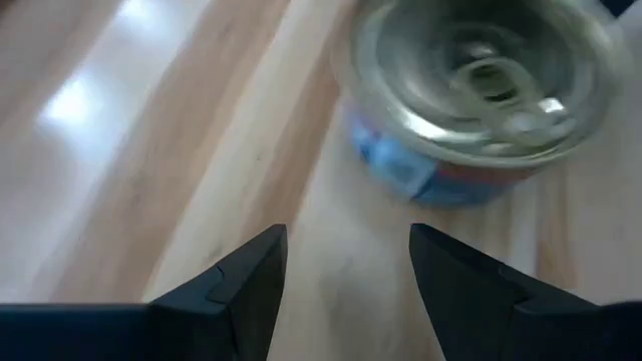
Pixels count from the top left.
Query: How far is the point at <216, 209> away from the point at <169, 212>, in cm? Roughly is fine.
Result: 2cm
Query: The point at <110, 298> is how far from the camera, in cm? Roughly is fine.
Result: 12cm
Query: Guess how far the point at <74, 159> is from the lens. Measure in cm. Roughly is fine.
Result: 14cm
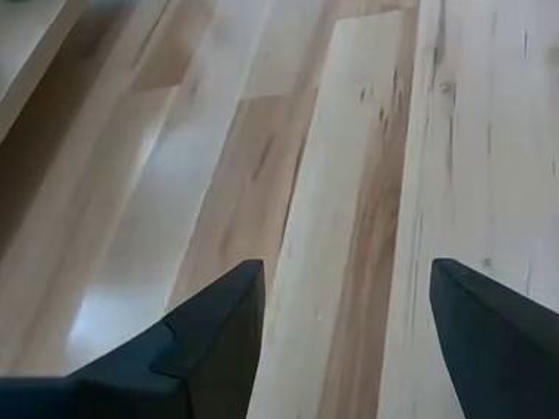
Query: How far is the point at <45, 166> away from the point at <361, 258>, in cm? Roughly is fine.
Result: 20cm
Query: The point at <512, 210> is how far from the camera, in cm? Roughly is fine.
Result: 15cm
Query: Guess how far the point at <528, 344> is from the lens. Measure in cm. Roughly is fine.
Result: 7cm
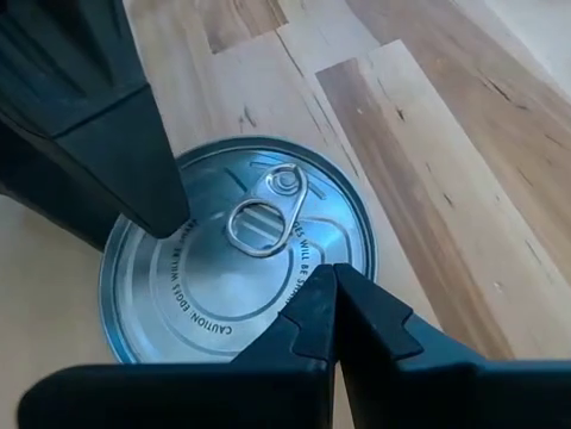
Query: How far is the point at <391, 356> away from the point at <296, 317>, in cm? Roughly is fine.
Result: 2cm
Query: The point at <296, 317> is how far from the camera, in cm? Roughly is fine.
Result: 7cm
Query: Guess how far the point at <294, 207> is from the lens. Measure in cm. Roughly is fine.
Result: 12cm
